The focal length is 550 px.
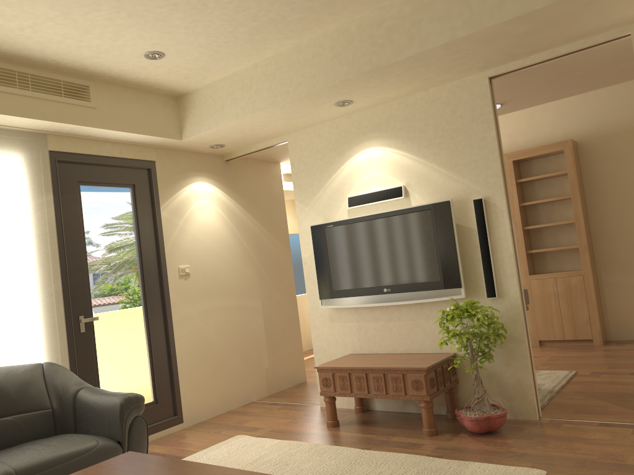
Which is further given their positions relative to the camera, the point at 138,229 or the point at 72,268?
the point at 138,229

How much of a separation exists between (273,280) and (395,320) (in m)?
1.96

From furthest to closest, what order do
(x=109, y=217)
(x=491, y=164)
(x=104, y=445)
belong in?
1. (x=109, y=217)
2. (x=491, y=164)
3. (x=104, y=445)

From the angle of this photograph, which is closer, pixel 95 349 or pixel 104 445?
pixel 104 445

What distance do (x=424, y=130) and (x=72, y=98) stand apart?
286cm

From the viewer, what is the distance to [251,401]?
224 inches

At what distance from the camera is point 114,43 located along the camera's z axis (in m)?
3.80

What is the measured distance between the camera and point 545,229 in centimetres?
699

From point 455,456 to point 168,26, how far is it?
3.36m

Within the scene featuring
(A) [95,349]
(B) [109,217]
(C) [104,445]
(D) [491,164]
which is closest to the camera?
(C) [104,445]

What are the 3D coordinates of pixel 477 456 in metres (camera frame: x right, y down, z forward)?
(1.00, 1.37, 3.43)

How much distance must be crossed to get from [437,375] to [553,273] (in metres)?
3.39

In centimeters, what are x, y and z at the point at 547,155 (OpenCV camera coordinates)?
(288, -102, 685)

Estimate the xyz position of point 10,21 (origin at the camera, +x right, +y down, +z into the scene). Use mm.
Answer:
(-1861, -1311, 3337)

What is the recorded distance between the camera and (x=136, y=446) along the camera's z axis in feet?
11.2

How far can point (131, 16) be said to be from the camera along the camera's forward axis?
3450 mm

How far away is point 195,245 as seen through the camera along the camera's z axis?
17.6 feet

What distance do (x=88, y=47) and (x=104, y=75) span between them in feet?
1.73

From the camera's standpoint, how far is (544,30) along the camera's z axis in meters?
3.47

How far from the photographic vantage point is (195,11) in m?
3.49

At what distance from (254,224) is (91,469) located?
3.74 m

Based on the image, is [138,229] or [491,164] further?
[138,229]

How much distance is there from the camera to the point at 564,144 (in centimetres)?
654
